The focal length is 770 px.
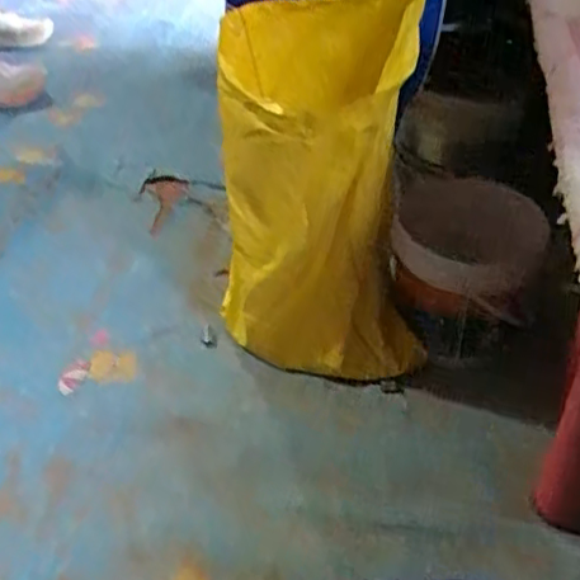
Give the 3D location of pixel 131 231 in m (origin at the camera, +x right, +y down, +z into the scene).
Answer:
(-0.260, -0.096, 1.283)

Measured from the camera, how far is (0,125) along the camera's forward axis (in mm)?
1506

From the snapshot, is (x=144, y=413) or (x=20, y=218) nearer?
(x=144, y=413)

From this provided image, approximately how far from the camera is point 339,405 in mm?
996

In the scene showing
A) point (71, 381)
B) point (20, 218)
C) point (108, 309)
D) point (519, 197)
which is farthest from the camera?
point (20, 218)

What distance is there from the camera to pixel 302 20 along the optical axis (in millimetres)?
986

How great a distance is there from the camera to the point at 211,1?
167.7cm

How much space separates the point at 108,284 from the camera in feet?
3.995

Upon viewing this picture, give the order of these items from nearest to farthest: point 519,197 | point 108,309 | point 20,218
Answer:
point 519,197 < point 108,309 < point 20,218

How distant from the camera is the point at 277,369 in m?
1.043

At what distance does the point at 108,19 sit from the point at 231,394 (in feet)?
3.959

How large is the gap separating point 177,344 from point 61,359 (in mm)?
156

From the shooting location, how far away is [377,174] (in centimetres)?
95.3

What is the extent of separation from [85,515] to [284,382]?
0.298 m

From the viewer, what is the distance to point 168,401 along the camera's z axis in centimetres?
104.0

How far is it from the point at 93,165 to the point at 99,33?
1.927 ft

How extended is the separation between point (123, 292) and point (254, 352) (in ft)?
0.845

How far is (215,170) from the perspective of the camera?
54.86 inches

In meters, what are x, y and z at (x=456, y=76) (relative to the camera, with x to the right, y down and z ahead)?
(0.206, -0.264, 0.954)

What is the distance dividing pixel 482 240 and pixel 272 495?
0.457 meters

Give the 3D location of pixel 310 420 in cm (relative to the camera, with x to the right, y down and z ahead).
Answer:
(2.6, 16.6, 98.3)

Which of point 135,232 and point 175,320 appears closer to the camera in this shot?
point 175,320

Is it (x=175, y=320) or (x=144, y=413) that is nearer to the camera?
(x=144, y=413)
